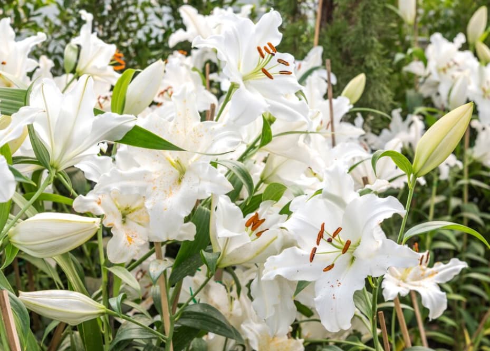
[request] distance from camera to the white lily flower at pixel (339, 246)?
(A) 121 centimeters
(B) 225 centimeters
[reply] (A) 121 centimeters
[request] Between the green leaf at pixel (192, 247) and the thin brown stick at pixel (330, 98), what's the distance?
(A) 30 centimeters
(B) 43 centimeters
(C) 60 centimeters
(D) 85 centimeters
[reply] (B) 43 centimeters
[request] Give me the range from the camera to the lily bud at pixel (53, 233).
(A) 113 centimeters
(B) 186 centimeters
[reply] (A) 113 centimeters
[request] For this image, is the thin brown stick at pixel (330, 98) less than 300 centimeters away from the camera?
(A) No
(B) Yes
[reply] (B) Yes
[request] Tell me the distance from the viewpoint to the green stem at pixel (136, 323).
(A) 64 centimeters
(B) 127 centimeters
[reply] (B) 127 centimeters
[request] Tell me the distance from the viewpoint to pixel (221, 203).
(A) 60 centimeters
(B) 124 centimeters
[reply] (B) 124 centimeters
